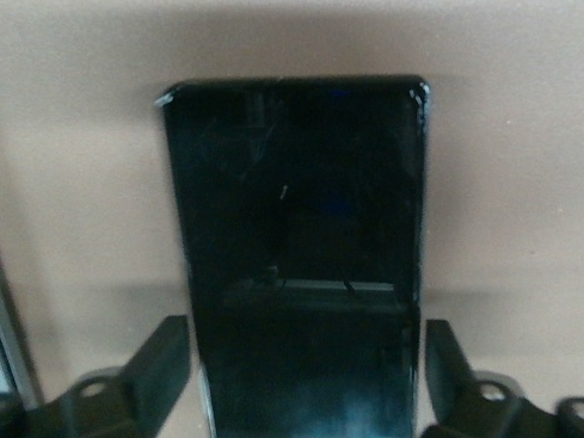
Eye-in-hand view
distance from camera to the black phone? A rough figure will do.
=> 12 cm
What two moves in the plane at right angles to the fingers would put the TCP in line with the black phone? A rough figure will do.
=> left by 0 cm and up by 5 cm
